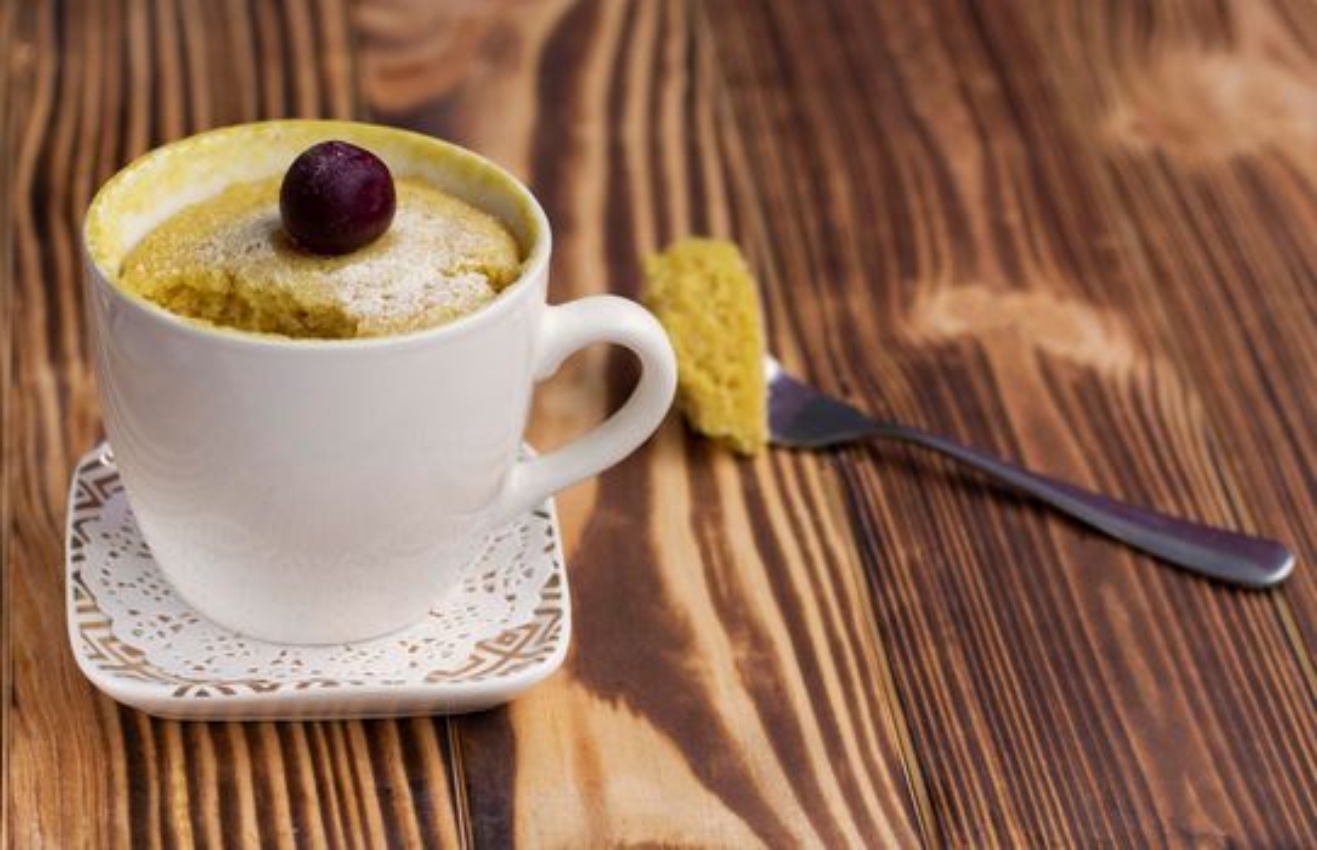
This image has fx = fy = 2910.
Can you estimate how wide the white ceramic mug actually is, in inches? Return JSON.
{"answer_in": 3.7}
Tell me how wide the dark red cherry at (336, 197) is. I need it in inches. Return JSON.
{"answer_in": 0.8}
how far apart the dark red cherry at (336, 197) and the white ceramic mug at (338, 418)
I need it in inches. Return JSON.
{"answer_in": 1.6}
